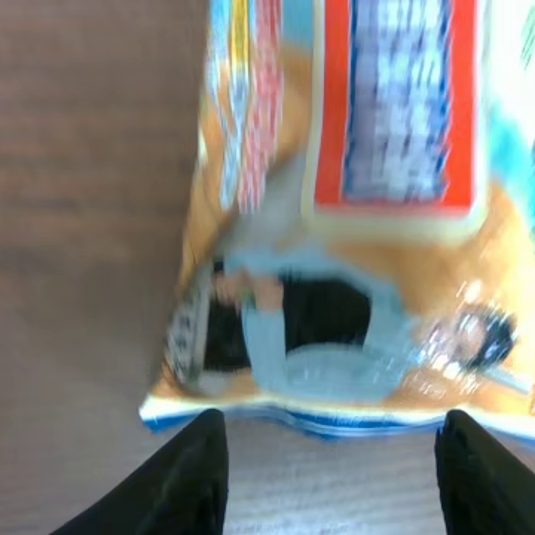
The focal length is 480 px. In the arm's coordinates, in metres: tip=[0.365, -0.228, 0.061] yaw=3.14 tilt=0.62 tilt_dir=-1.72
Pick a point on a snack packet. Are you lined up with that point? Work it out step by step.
Snack packet: pixel (373, 314)
Spot straight below the gripper: (311, 412)
Gap right in the image ≈ 0.016 m
Gap up in the image ≈ 0.026 m
Image right, in the arm's axes = (cos(yaw), sin(yaw)) = (cos(3.14), sin(3.14)) = (-1.000, 0.002)
Image up, in the arm's axes = (-sin(yaw), cos(yaw)) = (-0.002, -1.000)
Move = gap right × image right + gap up × image up = 0.016 × (-1.000, 0.002) + 0.026 × (-0.002, -1.000) = (-0.016, -0.026) m
New position = tip + move = (0.365, -0.228) + (-0.016, -0.026) = (0.349, -0.254) m
Length of the move = √((-0.016)² + (-0.026)²) = 0.031 m
Lined up (within 0.02 m)? 0.031 ≥ 0.02, so no
